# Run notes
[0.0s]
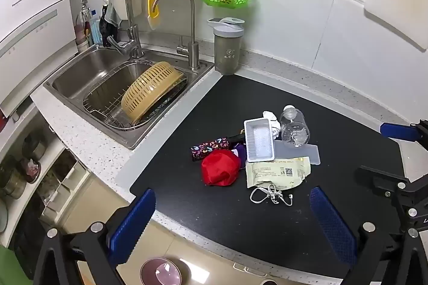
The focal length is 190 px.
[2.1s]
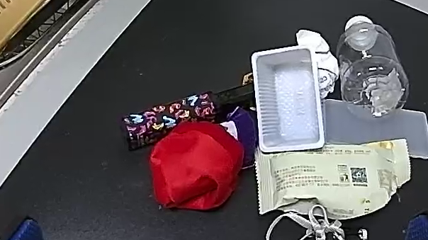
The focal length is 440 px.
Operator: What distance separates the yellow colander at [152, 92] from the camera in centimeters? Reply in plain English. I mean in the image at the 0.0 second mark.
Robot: It's 40.7 cm away.
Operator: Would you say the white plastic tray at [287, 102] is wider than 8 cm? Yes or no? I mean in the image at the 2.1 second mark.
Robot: No.
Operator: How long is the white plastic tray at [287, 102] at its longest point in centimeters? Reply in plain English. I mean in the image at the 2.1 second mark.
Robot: Somewhere around 8.3 cm.
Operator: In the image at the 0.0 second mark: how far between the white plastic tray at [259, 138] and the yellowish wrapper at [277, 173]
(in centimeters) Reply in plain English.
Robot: Around 7.7 cm.
